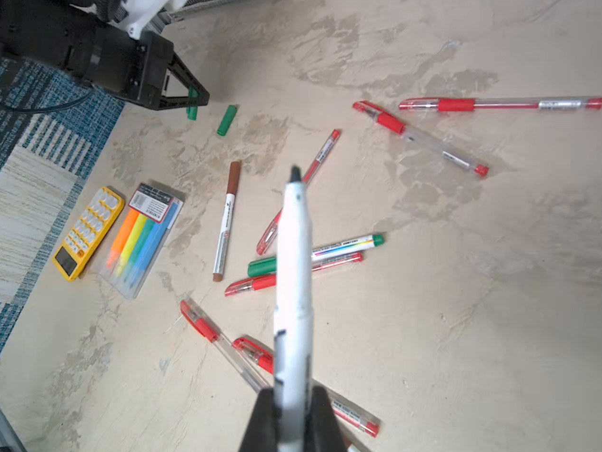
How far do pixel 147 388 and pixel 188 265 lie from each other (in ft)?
0.443

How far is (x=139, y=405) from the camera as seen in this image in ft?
1.155

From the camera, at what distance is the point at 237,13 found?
0.559m

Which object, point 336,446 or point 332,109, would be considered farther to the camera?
point 332,109

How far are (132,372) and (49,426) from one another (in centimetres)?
15.6

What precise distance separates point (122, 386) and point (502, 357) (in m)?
0.394

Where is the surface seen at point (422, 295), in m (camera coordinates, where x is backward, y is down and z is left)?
(-0.262, 0.052, -0.098)

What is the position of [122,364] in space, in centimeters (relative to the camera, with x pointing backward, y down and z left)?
(-38.6, 15.8, 22.0)

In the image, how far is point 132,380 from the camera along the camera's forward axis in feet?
1.213

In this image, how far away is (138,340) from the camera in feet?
1.278

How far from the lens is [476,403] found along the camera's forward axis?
22.3 cm

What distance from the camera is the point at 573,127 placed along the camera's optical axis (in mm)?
257

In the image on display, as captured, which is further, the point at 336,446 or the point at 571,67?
the point at 571,67

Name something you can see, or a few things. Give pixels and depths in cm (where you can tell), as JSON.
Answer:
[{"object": "green pen cap", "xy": [192, 112]}, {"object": "yellow calculator", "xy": [88, 233], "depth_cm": 50.0}, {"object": "white-barrelled pen", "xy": [295, 267], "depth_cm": 7.5}]

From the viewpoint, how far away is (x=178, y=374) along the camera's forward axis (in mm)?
342

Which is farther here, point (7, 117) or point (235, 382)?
point (7, 117)

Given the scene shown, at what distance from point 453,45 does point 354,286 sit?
251mm

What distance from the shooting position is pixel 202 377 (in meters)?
0.328
